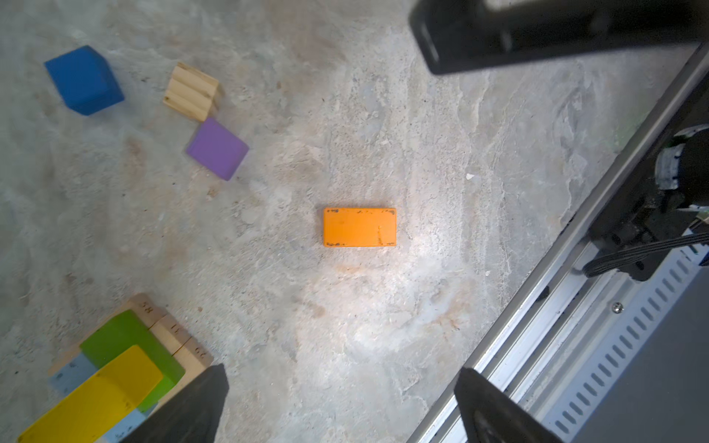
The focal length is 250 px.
Where along the depth axis is the purple cube, counting from the camera? around 0.178 m
Give me a length estimate for the tan block near 168,331. around 0.025 m
Between the tan block near 168,331 and the yellow bar near 119,386, what's closest to the camera? the yellow bar
How long is the orange bar near 355,226 please? around 0.058 m
I want to know how far the orange bar near 355,226 is from the camera. around 0.196 m
